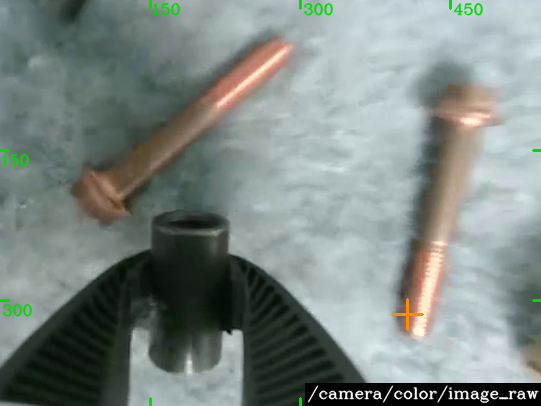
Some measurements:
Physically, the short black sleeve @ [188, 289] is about 39 mm in length.
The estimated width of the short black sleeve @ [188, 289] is 19 mm.
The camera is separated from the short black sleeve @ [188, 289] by 113 mm.
